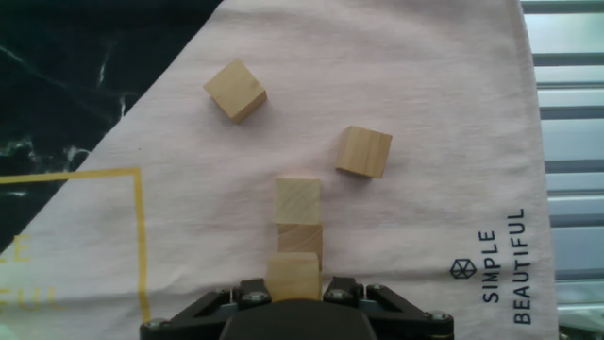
[INFO] the wooden cube @ (296,190) span across (centimetres): 3
[INFO] Distance (the cloth @ (410,69), the small block @ (300,237)) (centimetres): 15
